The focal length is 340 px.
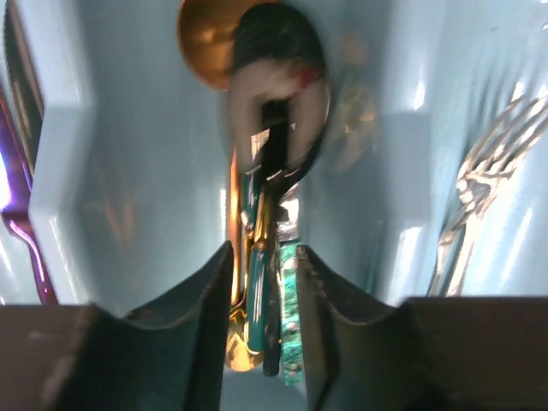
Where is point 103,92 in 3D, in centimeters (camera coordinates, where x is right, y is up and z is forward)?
(-6.8, 4.6, 13.3)

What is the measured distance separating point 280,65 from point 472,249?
0.507ft

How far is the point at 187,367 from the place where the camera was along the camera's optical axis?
2.70 inches

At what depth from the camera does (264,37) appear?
12.1 centimetres

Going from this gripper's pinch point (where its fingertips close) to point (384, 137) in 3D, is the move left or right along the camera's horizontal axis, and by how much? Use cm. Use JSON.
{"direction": "right", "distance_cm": 4.2}

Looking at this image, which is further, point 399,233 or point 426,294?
point 426,294

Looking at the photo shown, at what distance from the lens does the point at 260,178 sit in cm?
15.0

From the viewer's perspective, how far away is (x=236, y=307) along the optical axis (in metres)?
0.200

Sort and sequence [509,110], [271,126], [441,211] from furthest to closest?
[441,211] → [509,110] → [271,126]

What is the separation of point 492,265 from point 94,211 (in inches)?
8.48

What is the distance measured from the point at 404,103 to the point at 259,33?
2.27 inches

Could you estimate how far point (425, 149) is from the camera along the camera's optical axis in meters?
0.113

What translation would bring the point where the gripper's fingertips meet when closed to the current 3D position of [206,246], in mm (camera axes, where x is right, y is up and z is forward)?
(-37, -5, 51)

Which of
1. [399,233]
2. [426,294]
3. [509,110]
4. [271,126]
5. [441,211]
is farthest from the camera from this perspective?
[426,294]

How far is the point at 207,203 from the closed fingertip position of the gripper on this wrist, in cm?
5.2

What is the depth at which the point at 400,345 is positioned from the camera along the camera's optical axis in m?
0.046

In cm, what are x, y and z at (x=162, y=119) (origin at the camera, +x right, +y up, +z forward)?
(-5.3, 4.2, 15.9)

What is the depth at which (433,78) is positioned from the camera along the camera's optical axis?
6.18 inches

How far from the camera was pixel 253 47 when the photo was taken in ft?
0.397

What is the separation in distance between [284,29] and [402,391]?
0.389ft

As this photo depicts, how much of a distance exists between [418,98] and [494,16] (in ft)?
0.243

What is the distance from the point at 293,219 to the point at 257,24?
0.296 feet

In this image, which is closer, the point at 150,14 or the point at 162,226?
the point at 150,14

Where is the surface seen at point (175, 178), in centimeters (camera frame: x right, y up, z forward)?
(-5.2, 1.5, 17.4)

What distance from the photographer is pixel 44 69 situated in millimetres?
116

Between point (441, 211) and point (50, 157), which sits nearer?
point (50, 157)

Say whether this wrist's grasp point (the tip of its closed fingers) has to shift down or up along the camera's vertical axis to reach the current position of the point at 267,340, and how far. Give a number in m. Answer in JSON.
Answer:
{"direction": "down", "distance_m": 0.062}
